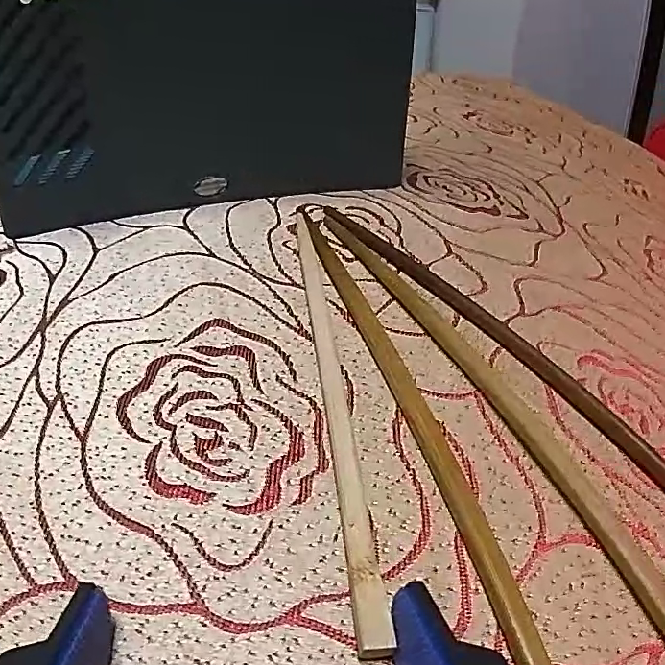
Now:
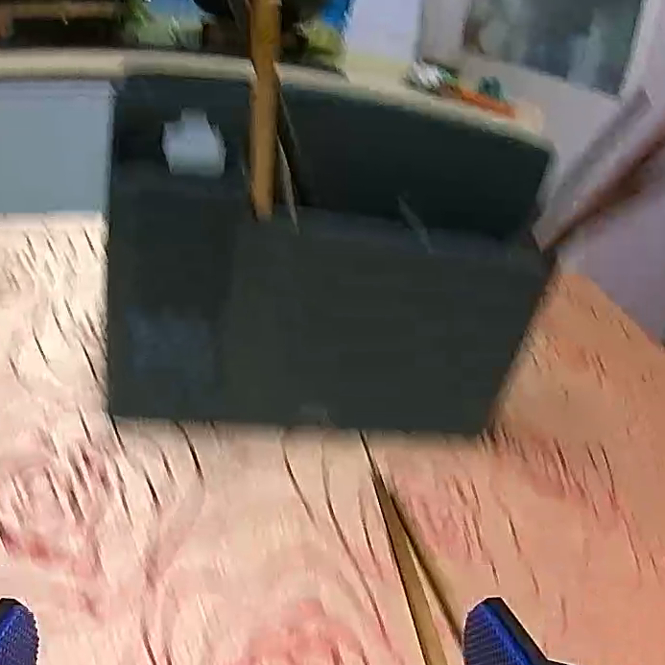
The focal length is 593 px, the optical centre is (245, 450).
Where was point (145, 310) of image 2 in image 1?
[12, 117]
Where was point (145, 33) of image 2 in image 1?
out of view
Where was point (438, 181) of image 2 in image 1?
out of view
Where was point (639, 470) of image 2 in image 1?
[585, 197]
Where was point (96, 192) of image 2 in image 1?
hidden
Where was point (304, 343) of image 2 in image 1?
[170, 100]
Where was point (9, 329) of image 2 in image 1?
out of view
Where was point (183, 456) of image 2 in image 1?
[79, 240]
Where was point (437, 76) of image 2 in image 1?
out of view
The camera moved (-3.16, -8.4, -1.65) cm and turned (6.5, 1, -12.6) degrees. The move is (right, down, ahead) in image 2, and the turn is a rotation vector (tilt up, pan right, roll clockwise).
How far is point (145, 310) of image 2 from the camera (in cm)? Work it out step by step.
Same point in image 1: (12, 117)
Lens distortion: too large to triangulate
Estimated depth ≈ 24.4 cm
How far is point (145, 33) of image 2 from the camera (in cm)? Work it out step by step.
Same point in image 1: out of view, so can't triangulate
Estimated depth ≈ 123.1 cm
